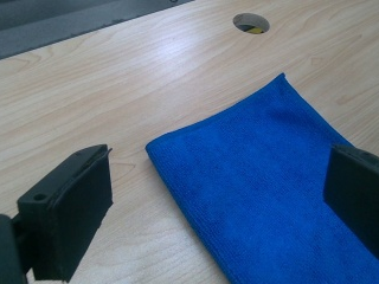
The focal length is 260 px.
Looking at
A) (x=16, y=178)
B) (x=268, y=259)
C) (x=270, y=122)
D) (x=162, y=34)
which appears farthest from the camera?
(x=162, y=34)

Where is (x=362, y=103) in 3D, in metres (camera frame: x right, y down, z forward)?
(0.181, -0.040, 0.267)

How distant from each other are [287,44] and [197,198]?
0.239 metres

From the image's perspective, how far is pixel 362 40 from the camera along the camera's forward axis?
0.336 meters

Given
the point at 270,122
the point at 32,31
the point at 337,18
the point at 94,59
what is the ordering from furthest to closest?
the point at 32,31 > the point at 337,18 > the point at 94,59 > the point at 270,122

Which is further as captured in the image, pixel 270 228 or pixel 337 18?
pixel 337 18

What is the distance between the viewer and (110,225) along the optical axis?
17.8 cm

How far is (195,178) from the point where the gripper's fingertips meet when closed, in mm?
88

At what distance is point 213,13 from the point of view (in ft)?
1.142

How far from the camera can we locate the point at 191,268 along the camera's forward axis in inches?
6.56

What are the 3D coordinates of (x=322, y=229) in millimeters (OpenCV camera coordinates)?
(96, 63, 183)

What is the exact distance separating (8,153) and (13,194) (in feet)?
0.127

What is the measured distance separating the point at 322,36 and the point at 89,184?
363mm

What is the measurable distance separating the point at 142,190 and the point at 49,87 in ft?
0.474

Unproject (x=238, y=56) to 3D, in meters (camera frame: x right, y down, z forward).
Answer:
(0.057, -0.100, 0.298)

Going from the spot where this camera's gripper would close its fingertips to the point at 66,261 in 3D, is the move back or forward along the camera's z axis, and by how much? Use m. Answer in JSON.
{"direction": "back", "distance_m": 0.046}

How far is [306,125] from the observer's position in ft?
0.779

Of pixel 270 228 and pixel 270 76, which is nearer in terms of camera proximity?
pixel 270 228

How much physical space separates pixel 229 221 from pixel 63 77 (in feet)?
0.694

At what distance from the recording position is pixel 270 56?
0.302 metres

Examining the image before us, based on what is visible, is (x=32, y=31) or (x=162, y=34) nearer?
(x=162, y=34)

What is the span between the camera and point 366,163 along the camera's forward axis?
3.05 inches

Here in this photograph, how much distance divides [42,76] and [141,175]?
154 millimetres

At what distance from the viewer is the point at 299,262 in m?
0.170

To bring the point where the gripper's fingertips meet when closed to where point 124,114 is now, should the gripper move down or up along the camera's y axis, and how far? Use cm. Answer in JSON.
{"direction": "up", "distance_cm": 3.3}

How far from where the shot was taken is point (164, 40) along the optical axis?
30.4cm

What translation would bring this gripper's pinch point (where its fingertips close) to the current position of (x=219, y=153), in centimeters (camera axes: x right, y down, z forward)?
(1.5, 0.2, 9.9)
